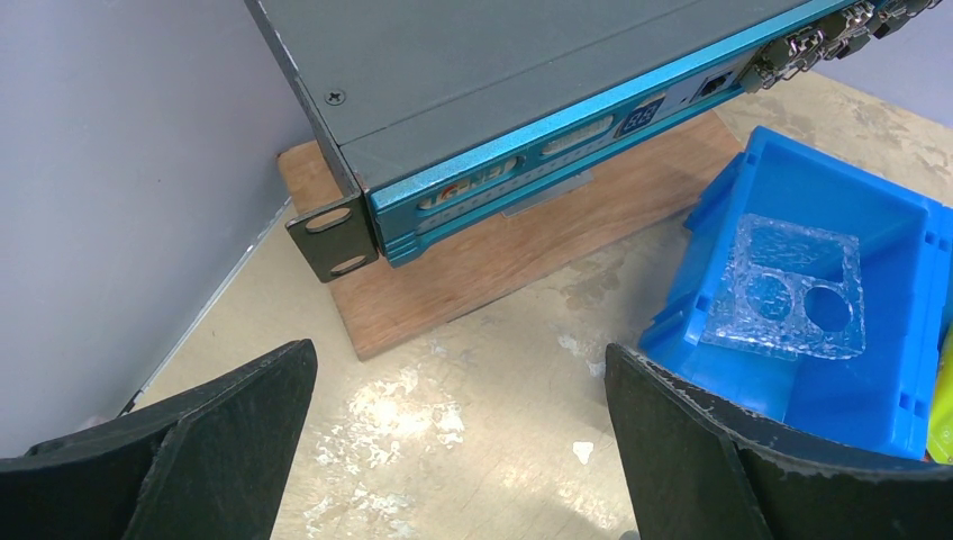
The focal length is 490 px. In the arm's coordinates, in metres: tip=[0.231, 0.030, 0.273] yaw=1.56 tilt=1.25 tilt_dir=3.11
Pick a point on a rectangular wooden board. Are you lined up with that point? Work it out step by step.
Rectangular wooden board: pixel (495, 258)
Going straight down, the gripper lands at: (453, 433)
Error right in the image ≈ 0.033 m
Error up in the image ≈ 0.150 m
Image right, in the arm's axes = (cos(yaw), sin(yaw)) = (cos(1.56), sin(1.56)) = (0.011, 1.000)
Image up, in the arm's axes = (-sin(yaw), cos(yaw)) = (-1.000, 0.011)
Move = error right × image right + error up × image up = 0.033 × (0.011, 1.000) + 0.150 × (-1.000, 0.011) = (-0.150, 0.035) m
New position = tip + move = (0.231, 0.030) + (-0.150, 0.035) = (0.081, 0.065) m
Distance to move = √((-0.150)² + 0.035²) = 0.154 m
Lined up (within 0.02 m)? 0.154 ≥ 0.02, so no
